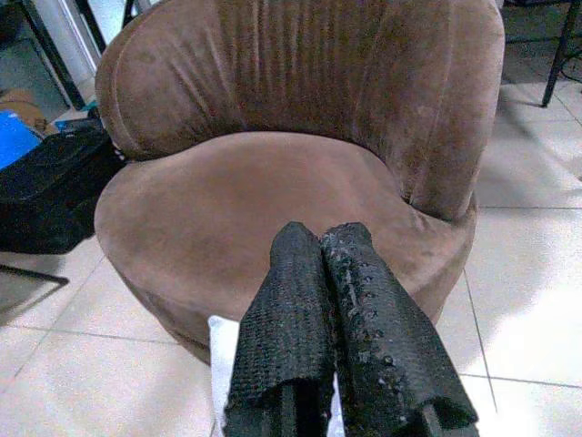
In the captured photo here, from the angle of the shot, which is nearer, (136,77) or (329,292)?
(329,292)

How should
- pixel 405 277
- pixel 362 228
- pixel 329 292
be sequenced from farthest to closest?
pixel 405 277, pixel 362 228, pixel 329 292

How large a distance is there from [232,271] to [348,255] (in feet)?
1.759

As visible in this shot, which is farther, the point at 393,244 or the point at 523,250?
the point at 523,250

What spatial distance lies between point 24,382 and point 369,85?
1119 millimetres

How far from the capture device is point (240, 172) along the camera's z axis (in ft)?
2.543

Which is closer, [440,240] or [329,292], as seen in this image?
[329,292]

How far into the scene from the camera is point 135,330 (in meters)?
1.015

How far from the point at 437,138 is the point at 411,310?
0.549 meters

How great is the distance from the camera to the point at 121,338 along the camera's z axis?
100.3 cm

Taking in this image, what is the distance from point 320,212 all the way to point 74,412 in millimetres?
766

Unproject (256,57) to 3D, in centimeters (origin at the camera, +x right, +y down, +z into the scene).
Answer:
(-7.6, -37.7, 88.0)

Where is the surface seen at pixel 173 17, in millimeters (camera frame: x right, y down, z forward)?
(-274, -470, 874)

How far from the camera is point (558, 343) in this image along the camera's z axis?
0.819m

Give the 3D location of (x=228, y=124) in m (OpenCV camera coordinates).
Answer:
(-0.158, -0.240, 0.971)

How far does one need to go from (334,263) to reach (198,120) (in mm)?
930

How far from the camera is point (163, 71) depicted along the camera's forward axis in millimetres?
872

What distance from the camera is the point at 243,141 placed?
35.74 inches

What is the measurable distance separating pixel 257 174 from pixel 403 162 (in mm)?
292

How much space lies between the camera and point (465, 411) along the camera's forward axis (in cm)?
5.6

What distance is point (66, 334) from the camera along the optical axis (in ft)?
3.428

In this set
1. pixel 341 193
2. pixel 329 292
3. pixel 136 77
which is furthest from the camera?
pixel 136 77

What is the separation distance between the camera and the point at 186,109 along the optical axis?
91.7 centimetres
